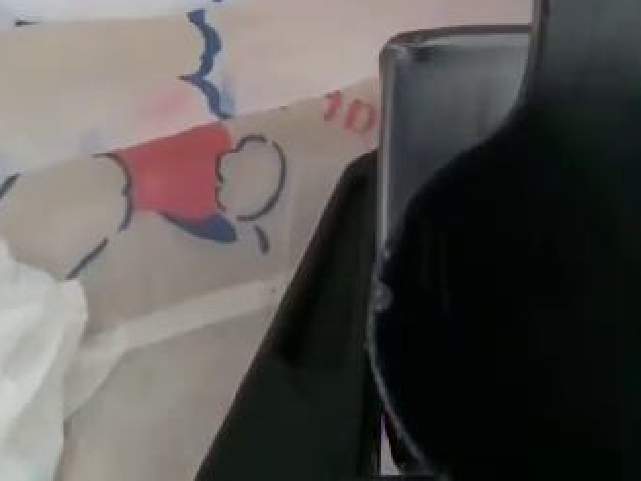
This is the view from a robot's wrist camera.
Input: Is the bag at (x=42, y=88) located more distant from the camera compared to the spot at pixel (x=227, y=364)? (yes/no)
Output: No.
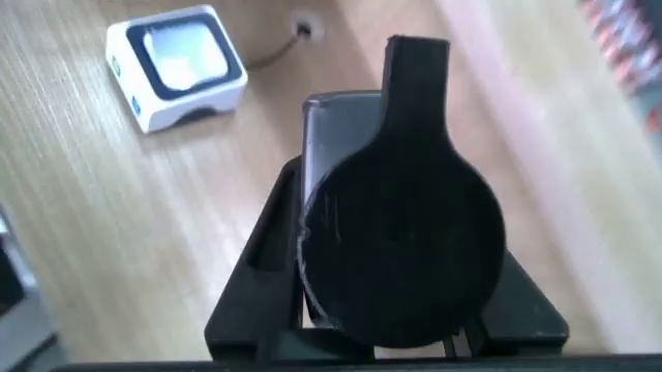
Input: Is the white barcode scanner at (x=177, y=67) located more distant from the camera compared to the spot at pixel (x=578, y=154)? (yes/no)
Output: Yes.
